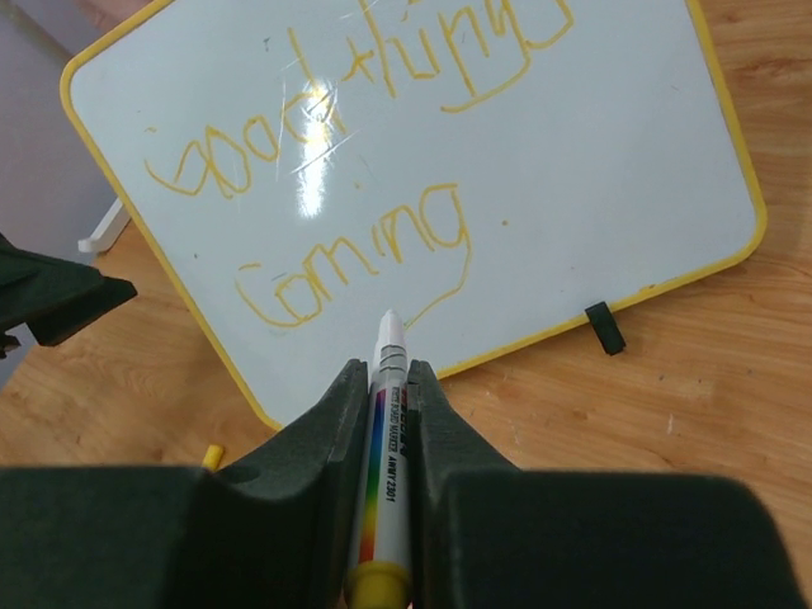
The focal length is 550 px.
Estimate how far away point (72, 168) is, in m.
0.729
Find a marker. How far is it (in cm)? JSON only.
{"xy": [379, 576], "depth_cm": 7.7}
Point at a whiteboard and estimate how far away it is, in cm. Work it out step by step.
Location: (461, 161)
Edges: (149, 238), (711, 52)
Span in the image = sqrt((711 - 149)^2 + (238 - 52)^2) = 592 px
Physical span: about 34.7 cm
Distance from the camera = focal length * physical span / span in the image = 550 * 34.7 / 592 = 32.2 cm
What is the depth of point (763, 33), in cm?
41.4
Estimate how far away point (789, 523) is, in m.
0.260
